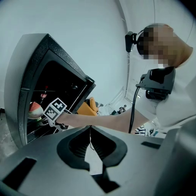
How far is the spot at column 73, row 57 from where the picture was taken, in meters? 0.753 meters
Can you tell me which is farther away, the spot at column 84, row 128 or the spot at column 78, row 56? the spot at column 78, row 56
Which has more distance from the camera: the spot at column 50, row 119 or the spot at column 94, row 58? the spot at column 94, row 58
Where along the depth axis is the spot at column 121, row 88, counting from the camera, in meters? 3.629 meters
